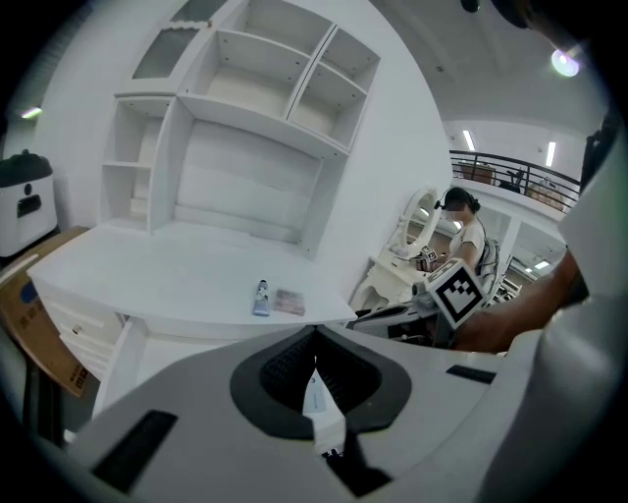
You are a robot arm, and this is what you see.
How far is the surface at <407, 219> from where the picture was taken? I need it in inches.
The distance between the lens and the surface at <407, 219> is 47.9 inches.
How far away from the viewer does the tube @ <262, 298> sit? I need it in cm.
The camera sees the tube @ <262, 298> at a depth of 34.1 centimeters.
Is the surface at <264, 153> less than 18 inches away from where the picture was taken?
nope
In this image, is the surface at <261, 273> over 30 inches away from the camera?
nope
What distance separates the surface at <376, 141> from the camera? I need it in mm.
The surface at <376, 141> appears at a camera distance of 827 millimeters.
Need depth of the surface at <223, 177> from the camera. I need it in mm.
Along the camera's viewing axis, the surface at <223, 177> is 608 millimeters out.
